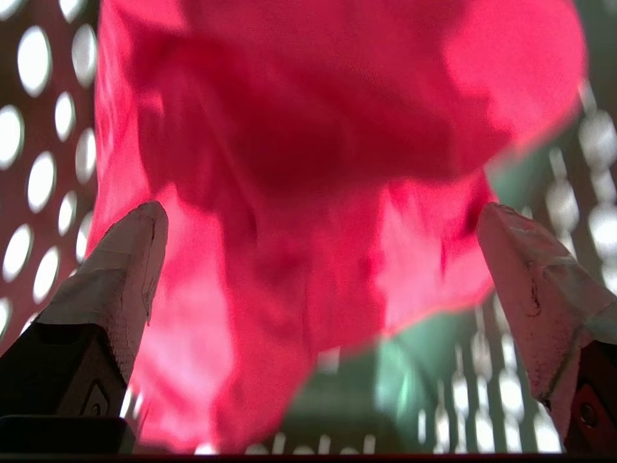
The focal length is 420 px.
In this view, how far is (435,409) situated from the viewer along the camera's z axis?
0.966ft

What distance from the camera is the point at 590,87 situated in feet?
0.605

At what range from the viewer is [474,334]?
0.258 metres

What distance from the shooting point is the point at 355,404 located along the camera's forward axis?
0.330 m

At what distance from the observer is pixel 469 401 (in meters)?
0.262

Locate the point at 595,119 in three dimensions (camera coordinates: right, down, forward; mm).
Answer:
(126, -49, 187)

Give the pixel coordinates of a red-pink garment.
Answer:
(315, 193)

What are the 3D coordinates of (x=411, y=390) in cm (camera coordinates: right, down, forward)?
(7.6, 11.7, 31.0)

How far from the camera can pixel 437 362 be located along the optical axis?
28.7 cm

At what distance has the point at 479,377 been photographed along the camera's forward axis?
0.834 feet

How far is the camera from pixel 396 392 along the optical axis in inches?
12.54
